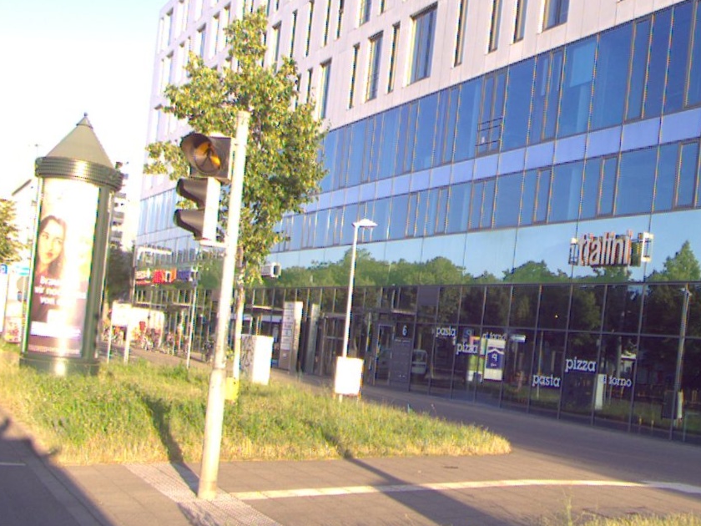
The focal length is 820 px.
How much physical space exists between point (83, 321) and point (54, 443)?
778cm

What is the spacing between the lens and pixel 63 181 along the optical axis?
686 inches

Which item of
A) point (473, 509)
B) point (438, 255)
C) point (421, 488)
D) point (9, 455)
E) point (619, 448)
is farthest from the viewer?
point (438, 255)

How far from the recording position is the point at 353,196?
1404 inches

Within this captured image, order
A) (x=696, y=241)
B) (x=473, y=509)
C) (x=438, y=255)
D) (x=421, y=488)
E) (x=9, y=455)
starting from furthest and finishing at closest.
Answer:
1. (x=438, y=255)
2. (x=696, y=241)
3. (x=9, y=455)
4. (x=421, y=488)
5. (x=473, y=509)

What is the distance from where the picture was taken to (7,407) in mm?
13255

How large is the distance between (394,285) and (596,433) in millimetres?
12860

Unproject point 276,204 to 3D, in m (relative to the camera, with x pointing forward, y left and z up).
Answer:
(14.10, 1.19, 0.90)

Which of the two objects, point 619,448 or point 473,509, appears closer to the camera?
point 473,509

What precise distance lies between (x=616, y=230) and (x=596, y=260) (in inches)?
36.4

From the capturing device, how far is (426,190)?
30.6 metres

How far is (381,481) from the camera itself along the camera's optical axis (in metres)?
9.15

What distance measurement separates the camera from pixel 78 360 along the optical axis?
57.1 feet

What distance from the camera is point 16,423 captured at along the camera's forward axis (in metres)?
11.6

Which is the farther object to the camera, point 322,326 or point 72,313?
point 322,326

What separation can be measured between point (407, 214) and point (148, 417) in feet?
68.1

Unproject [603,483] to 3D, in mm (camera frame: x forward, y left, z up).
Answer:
(10267, -3304, -2750)

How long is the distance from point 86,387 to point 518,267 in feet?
46.7

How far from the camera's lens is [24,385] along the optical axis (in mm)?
14755

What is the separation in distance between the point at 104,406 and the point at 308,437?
9.72 ft

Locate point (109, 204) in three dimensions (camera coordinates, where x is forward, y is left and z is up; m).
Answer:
(18.07, 4.95, 1.12)

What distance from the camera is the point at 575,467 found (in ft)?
39.7

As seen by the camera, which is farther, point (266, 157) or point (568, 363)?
point (568, 363)
